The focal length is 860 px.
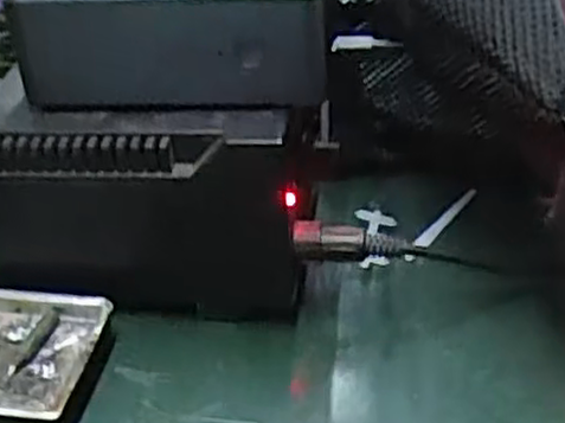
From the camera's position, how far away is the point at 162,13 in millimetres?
335

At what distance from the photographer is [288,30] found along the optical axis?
33.2 cm

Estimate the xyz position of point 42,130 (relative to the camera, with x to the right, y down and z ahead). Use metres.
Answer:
(-0.099, -0.033, 0.357)

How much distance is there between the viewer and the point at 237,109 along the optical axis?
1.156ft

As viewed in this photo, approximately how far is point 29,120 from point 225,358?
129 millimetres

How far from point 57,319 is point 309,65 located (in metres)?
0.15

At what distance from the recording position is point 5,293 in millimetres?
373

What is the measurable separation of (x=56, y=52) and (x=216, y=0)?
6.9 centimetres

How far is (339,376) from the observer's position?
35.9 centimetres

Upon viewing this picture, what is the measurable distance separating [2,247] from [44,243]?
0.068ft

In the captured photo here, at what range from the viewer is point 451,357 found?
36.5 cm

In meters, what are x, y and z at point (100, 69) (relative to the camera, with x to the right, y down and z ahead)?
(-0.073, -0.057, 0.350)

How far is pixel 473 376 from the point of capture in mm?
356

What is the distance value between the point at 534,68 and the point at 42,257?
0.714ft

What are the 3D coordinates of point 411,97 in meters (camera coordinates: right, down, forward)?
(0.071, -0.062, 0.483)

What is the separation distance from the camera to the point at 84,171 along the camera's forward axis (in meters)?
0.35

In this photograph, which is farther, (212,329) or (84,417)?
(212,329)

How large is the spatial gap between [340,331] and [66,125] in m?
0.15

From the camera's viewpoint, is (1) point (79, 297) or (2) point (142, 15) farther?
(1) point (79, 297)

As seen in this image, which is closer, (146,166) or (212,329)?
(146,166)

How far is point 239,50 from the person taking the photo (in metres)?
0.34
